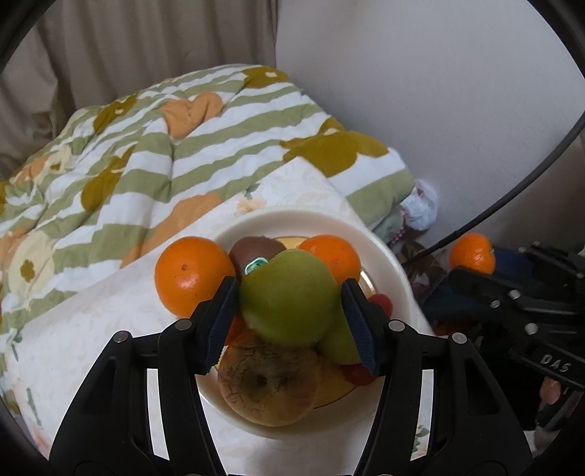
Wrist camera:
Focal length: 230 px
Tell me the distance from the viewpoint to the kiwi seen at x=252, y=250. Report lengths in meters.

about 0.168 m

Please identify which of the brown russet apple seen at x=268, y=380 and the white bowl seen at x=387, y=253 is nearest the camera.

the brown russet apple

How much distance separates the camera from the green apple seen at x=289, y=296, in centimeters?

about 9.9 cm

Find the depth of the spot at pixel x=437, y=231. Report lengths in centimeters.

about 64.3 cm

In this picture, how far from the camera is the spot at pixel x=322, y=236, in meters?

about 0.182 m

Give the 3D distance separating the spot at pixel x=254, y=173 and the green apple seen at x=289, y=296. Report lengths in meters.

about 0.377 m

